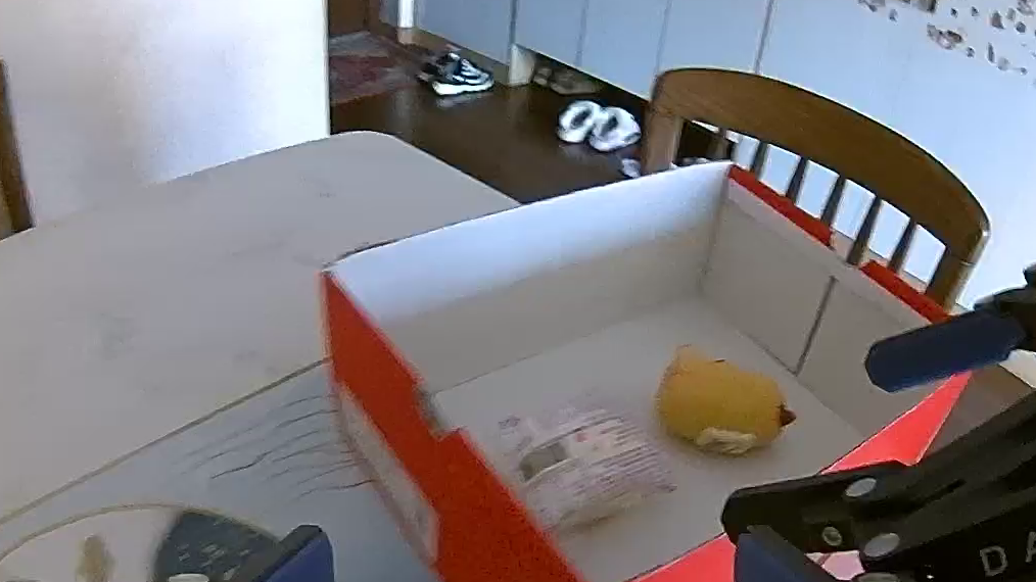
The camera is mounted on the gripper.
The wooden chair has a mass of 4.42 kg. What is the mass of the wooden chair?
4.42 kg

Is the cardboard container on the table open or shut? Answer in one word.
Open

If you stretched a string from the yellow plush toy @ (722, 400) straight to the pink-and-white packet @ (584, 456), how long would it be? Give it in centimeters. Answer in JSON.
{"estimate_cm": 8.9}

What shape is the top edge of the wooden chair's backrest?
Curved arch

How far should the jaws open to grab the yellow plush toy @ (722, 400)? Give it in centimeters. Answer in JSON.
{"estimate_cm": 5.0}

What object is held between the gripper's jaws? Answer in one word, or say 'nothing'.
Nothing

